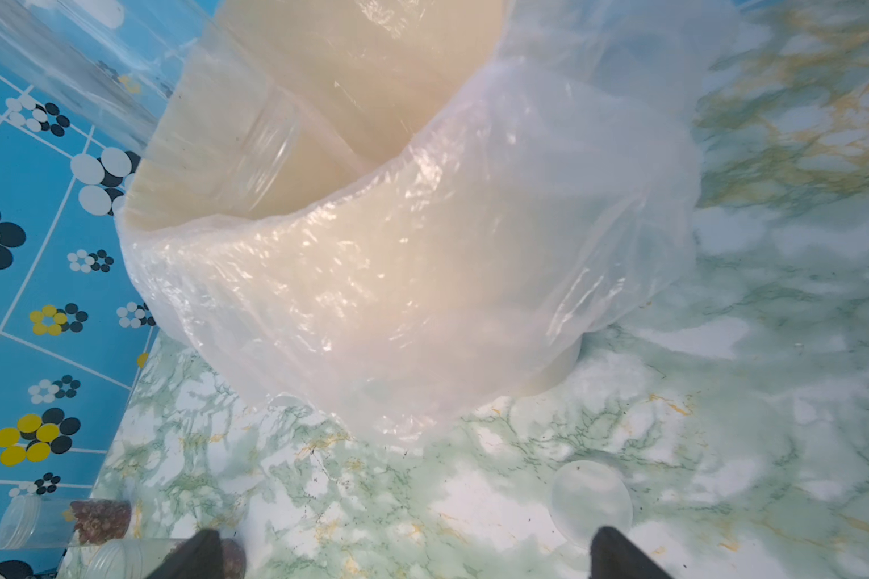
[request] How much should the hand move in the plane at right angles to the fingers to point right at the loose plastic liner seen at [567, 194], in mm? Use a full sentence.
[reply] The end effector points straight at the loose plastic liner seen at [567, 194] after shifting 45 millimeters right and 73 millimeters up.
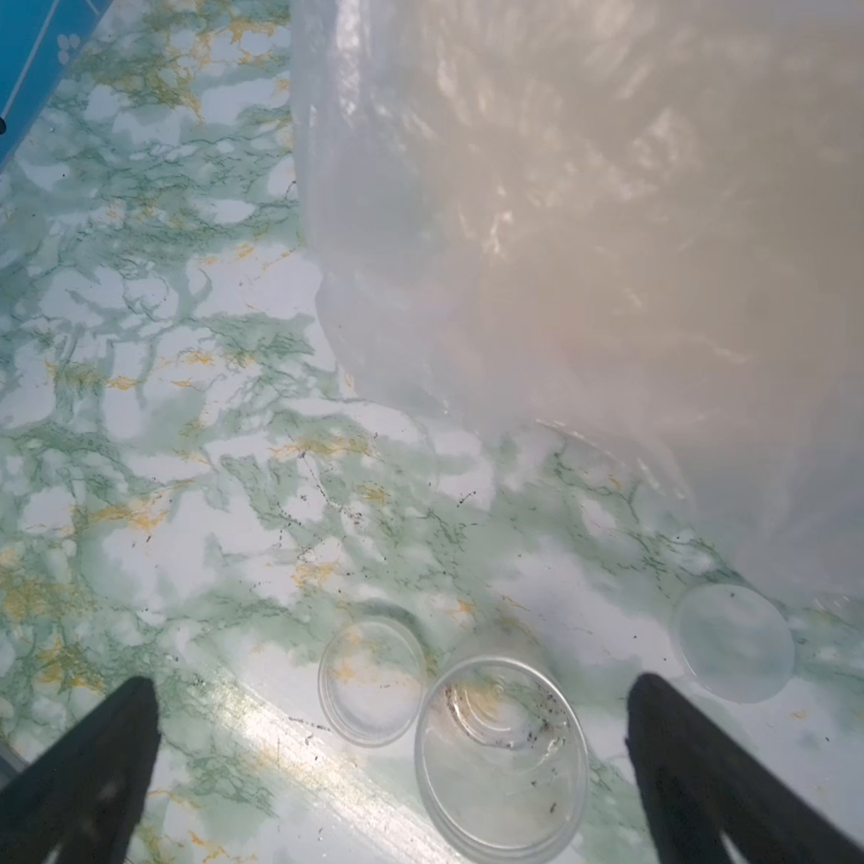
[request] How much should the hand move in the plane at right angles to the fingers to point right at the empty jar seen at [499, 762], in mm? Use a full sentence.
[reply] The end effector points straight at the empty jar seen at [499, 762] after shifting 66 millimeters right and 195 millimeters down.
